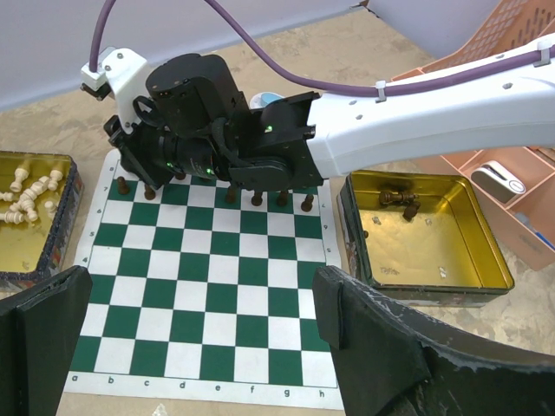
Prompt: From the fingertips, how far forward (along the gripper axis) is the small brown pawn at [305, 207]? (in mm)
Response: around 273 mm

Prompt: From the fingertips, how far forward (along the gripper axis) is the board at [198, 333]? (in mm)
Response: around 100 mm

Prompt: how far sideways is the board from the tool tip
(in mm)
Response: left: 23 mm

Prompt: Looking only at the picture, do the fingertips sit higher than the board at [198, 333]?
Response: yes

